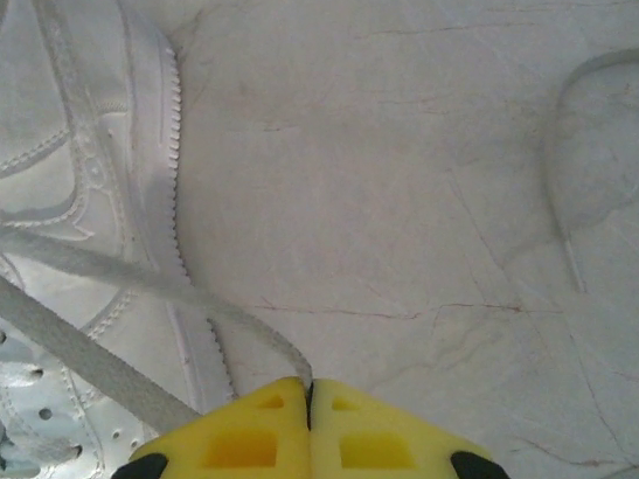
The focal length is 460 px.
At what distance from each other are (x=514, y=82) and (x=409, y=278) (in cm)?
8.6

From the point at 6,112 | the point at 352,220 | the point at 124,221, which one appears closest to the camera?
the point at 6,112

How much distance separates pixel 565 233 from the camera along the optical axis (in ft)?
0.55

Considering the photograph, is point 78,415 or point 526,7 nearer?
point 78,415

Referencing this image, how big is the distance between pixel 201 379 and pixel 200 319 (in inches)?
0.95

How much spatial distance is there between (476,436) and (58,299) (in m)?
0.15

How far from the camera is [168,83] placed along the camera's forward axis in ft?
0.69

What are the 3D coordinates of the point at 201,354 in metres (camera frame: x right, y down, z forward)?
(-0.049, 0.048, 0.189)

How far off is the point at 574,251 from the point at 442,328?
5.4 centimetres

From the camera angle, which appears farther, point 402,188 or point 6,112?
point 402,188

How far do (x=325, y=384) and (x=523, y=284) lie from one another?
4.35 inches

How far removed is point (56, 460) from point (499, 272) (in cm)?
16.3

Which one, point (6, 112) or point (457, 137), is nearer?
point (6, 112)

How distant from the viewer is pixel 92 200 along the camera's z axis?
6.32 inches

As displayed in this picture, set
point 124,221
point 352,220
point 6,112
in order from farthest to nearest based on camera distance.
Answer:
point 352,220
point 124,221
point 6,112

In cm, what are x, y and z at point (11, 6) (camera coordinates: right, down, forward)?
(-9.8, -7.4, 14.0)

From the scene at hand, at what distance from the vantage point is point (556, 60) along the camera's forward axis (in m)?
0.17

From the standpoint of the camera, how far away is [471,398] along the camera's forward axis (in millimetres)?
170

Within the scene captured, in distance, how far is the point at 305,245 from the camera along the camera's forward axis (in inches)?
7.75

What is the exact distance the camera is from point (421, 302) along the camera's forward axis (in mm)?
179

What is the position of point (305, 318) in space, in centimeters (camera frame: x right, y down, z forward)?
(-0.6, 3.3, 19.3)

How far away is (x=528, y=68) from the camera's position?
0.18 meters

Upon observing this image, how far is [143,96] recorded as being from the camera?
0.19 m
